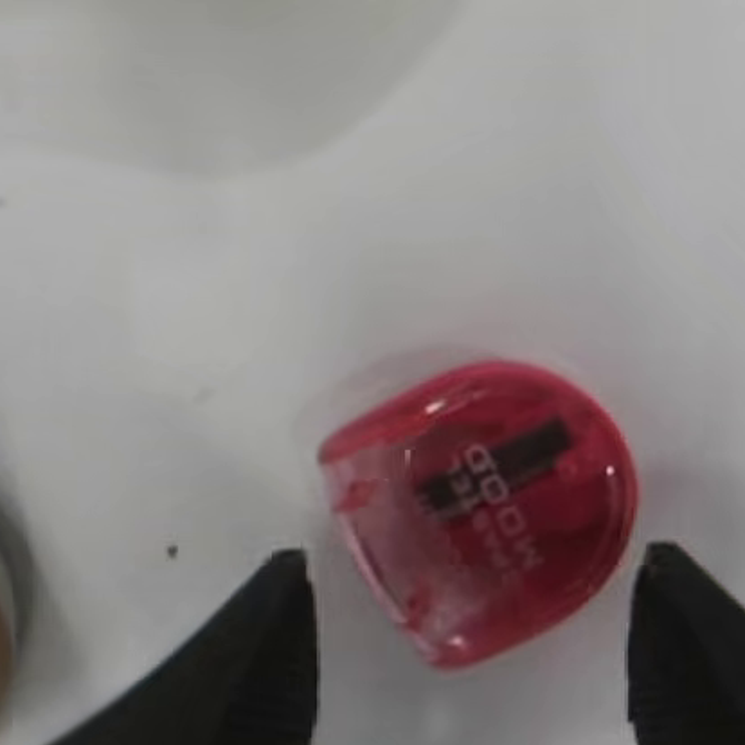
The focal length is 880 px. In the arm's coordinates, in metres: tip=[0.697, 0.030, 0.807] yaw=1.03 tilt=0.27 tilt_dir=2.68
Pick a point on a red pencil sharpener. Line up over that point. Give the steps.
Red pencil sharpener: at (483, 502)
Going straight down, the gripper lands at: (468, 572)
Offset right in the picture ≈ 0.002 m
Offset up in the picture ≈ 0.010 m
Picture right, in the arm's axes = (cos(yaw), sin(yaw)) = (cos(1.03), sin(1.03)) = (0.515, 0.857)
Picture up, in the arm's axes = (-sin(yaw), cos(yaw)) = (-0.857, 0.515)
Move = offset right × picture right + offset up × picture up = 0.002 × (0.515, 0.857) + 0.010 × (-0.857, 0.515) = (-0.008, 0.007) m
Target = tip + move = (0.697, 0.030) + (-0.008, 0.007) = (0.689, 0.037) m
Distance to move = √((-0.008)² + 0.007²) = 0.011 m
Lined up before the move (within 0.02 m)? 0.011 < 0.02, so yes
